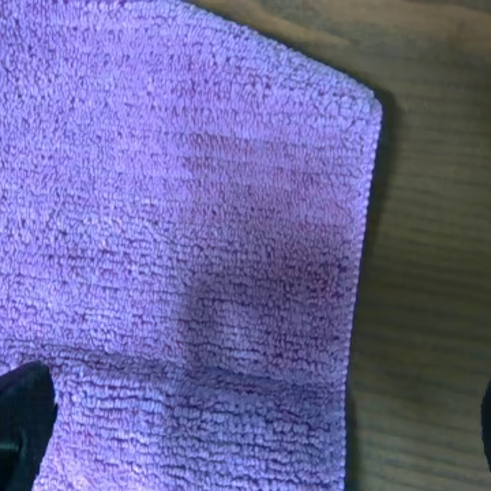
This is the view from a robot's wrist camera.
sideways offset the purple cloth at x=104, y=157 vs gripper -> 2.2 inches left
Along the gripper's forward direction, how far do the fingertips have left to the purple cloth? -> 3.0 inches
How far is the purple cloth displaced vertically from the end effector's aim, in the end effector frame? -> 1.4 inches up
